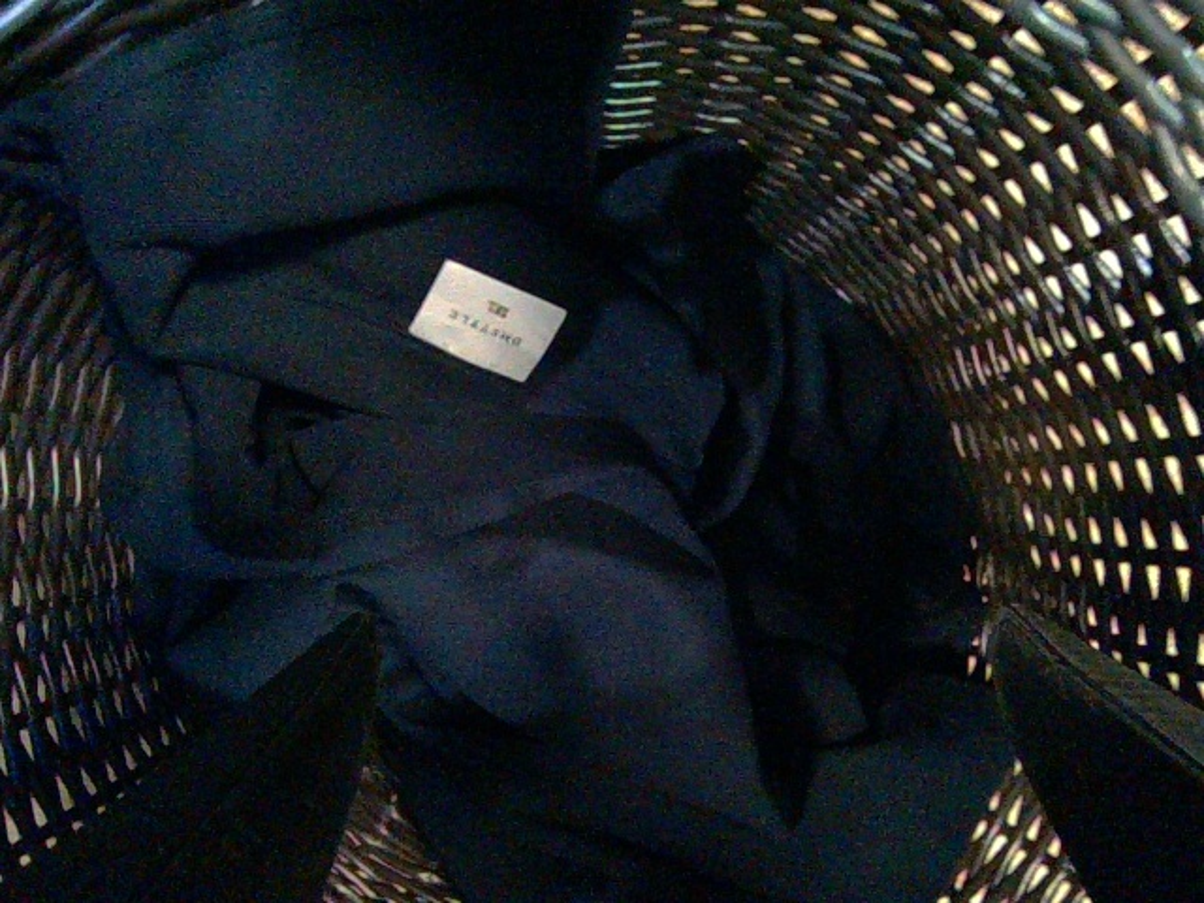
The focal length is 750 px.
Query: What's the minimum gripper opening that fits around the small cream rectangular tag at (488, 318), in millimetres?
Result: 25 millimetres.
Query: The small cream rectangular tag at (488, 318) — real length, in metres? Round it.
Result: 0.04 metres.
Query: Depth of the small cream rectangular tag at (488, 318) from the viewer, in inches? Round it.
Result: 8 inches.
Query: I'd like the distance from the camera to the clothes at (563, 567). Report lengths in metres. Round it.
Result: 0.20 metres.
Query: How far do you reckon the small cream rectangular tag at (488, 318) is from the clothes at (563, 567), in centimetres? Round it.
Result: 7 centimetres.
